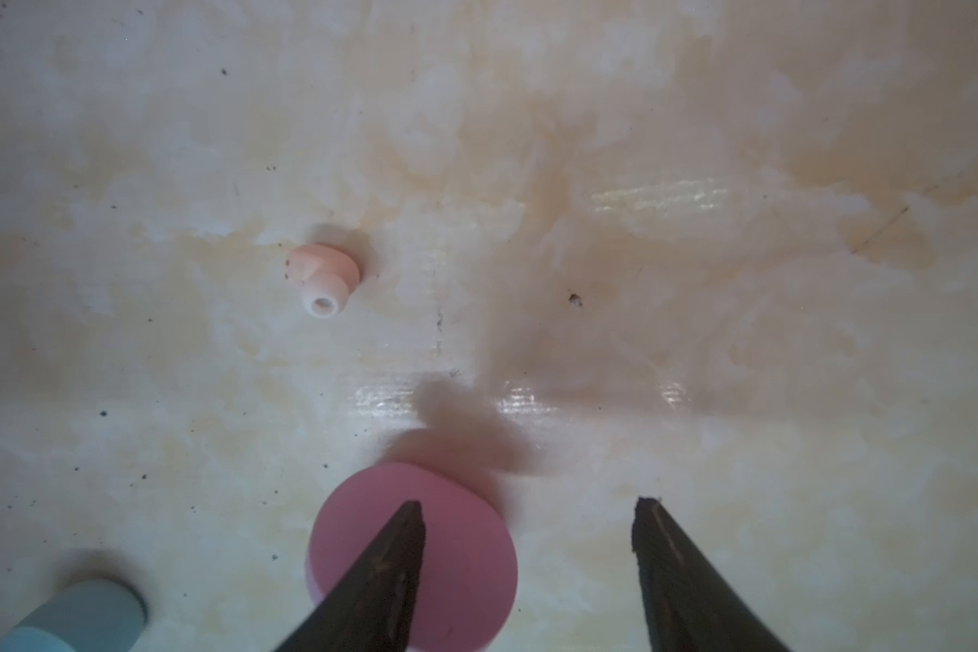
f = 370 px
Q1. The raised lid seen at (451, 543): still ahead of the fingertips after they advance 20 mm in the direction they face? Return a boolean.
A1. False

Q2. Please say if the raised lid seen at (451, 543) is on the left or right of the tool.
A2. Left, no doubt.

